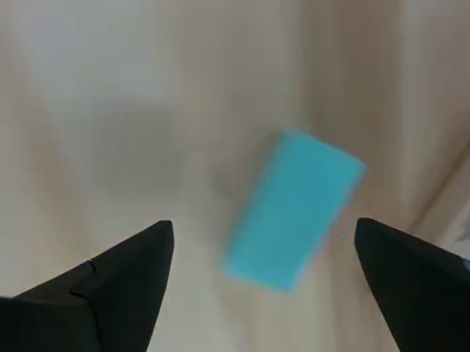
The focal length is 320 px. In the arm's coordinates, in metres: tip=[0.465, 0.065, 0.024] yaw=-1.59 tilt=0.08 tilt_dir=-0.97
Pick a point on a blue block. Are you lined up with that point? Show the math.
Blue block: at (291, 211)
Going straight down, the gripper lands at: (258, 216)
Gap right in the image: about 0.013 m
Gap up in the image: about 0.002 m
Image right, in the arm's axes = (cos(yaw), sin(yaw)) = (cos(-1.59), sin(-1.59)) = (-0.019, -1.000)
Image up, in the arm's axes = (-sin(yaw), cos(yaw)) = (1.000, -0.019)
Move = gap right * image right + gap up * image up = 0.013 * (-0.019, -1.000) + 0.002 * (1.000, -0.019) = (0.002, -0.013) m
New position = tip + move = (0.465, 0.065) + (0.002, -0.013) = (0.467, 0.052) m
Length of the move = sqrt(0.002^2 + (-0.013)^2) = 0.013 m
Lined up (within 0.02 m)? 0.013 < 0.02, so yes
